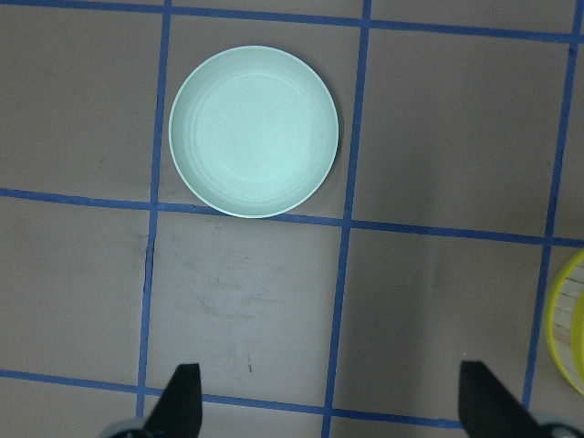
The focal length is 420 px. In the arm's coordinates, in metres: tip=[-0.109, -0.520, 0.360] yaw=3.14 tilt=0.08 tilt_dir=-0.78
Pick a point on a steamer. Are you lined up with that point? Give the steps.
Steamer: pixel (568, 323)
Going straight down, the gripper lands at: (321, 252)
Gap right in the picture ≈ 0.272 m
Gap up in the picture ≈ -0.076 m
Picture right, in the arm's axes = (cos(yaw), sin(yaw)) = (cos(3.14), sin(3.14)) = (-1.000, 0.002)
Picture up, in the arm's axes = (-sin(yaw), cos(yaw)) = (-0.002, -1.000)
Move = gap right · picture right + gap up · picture up = 0.272 · (-1.000, 0.002) + (-0.076) · (-0.002, -1.000) = (-0.272, 0.077) m
Target = tip + move = (-0.109, -0.520) + (-0.272, 0.077) = (-0.381, -0.443) m
Distance to move = √((-0.272)² + 0.077²) = 0.283 m
Lined up (within 0.02 m)? 0.283 ≥ 0.02, so no
